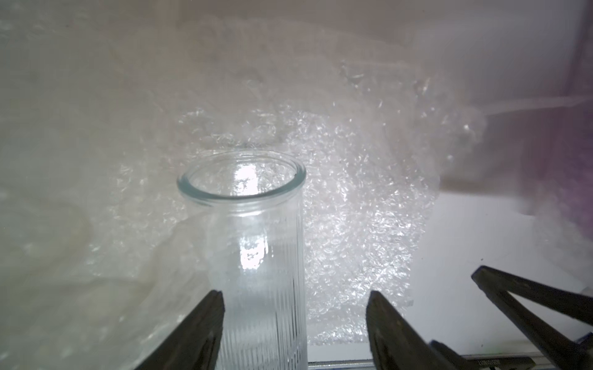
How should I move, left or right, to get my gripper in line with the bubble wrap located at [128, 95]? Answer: left
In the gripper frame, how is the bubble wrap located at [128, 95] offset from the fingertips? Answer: left 9.6 centimeters / up 7.6 centimeters / forward 6.5 centimeters
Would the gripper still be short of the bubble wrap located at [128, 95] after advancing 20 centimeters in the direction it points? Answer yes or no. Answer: no
